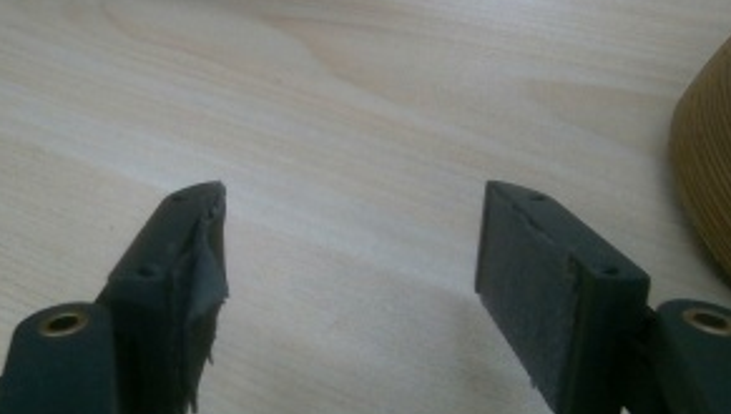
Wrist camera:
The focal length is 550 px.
the spot at column 511, row 129 observed depth ... 6.0 inches
the spot at column 614, row 184 observed depth ... 5.7 inches
the spot at column 312, row 119 observed depth ... 6.2 inches
the spot at column 440, row 367 observed depth ... 5.0 inches
the spot at column 149, row 254 observed depth ... 2.8 inches
the spot at column 594, row 56 observed depth ... 6.4 inches
the spot at column 511, row 129 / the spot at column 594, row 56 distance ... 1.4 inches
distance from camera to the spot at column 641, row 259 ... 5.3 inches
